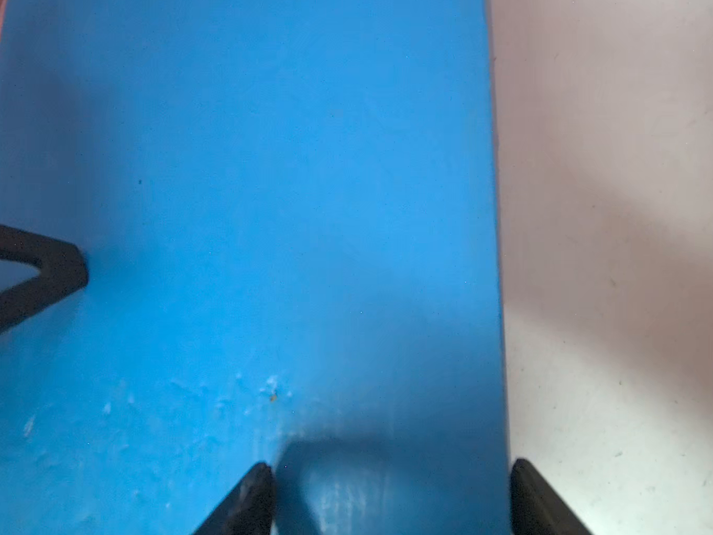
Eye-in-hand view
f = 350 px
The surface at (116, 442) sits 0.114 m from the camera.
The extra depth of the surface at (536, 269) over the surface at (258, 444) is 0.090 m.
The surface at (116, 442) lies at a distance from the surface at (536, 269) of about 0.193 m.
